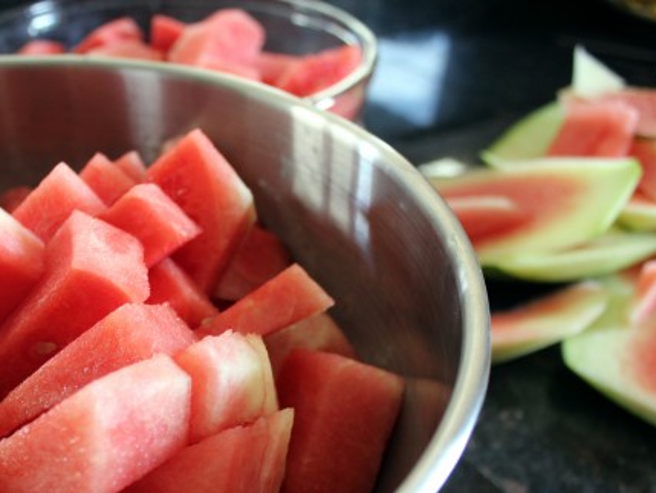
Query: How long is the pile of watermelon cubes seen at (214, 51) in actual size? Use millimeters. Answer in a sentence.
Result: In the real world, the longest dimension of the pile of watermelon cubes seen at (214, 51) is about 162mm.
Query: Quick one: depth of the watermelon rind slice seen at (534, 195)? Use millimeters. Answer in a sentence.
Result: From where the picture was taken, the watermelon rind slice seen at (534, 195) is about 664mm away.
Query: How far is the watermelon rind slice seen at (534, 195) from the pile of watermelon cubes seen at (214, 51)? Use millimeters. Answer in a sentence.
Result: The distance of the watermelon rind slice seen at (534, 195) from the pile of watermelon cubes seen at (214, 51) is about 185mm.
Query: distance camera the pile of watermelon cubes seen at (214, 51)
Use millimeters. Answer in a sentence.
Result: From the viewpoint of this photo, the pile of watermelon cubes seen at (214, 51) is 607mm away.
